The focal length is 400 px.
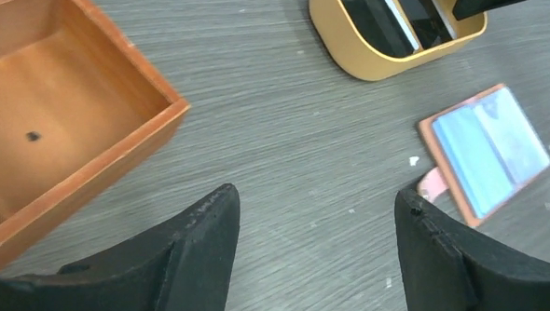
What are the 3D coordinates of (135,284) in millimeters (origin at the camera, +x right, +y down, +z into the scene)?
(-23, 21, 70)

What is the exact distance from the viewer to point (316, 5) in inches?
12.59

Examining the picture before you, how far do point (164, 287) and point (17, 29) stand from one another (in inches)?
7.71

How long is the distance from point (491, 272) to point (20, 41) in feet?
0.82

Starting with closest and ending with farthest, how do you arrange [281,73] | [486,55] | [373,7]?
[281,73] → [373,7] → [486,55]

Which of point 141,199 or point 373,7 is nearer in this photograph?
point 141,199

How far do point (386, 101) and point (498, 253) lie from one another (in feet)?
0.91

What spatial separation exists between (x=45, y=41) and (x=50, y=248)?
0.378 feet

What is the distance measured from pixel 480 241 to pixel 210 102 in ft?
0.70

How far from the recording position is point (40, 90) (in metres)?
0.23

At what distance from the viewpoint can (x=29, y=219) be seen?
0.17m

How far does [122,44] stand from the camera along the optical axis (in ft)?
0.69

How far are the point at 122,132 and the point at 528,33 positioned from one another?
511 millimetres

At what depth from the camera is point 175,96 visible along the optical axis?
21.1 cm

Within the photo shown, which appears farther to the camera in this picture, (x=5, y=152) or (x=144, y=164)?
(x=144, y=164)

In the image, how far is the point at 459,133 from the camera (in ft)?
1.16

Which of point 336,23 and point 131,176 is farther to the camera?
point 336,23

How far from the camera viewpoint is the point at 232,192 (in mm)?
140

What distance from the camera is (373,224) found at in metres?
0.29

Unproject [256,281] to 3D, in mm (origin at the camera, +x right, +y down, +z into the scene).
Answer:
(-10, 76, 247)

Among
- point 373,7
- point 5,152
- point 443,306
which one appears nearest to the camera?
point 443,306

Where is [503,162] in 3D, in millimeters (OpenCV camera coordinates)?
(222, 7, 366)

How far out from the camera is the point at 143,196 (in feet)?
0.78
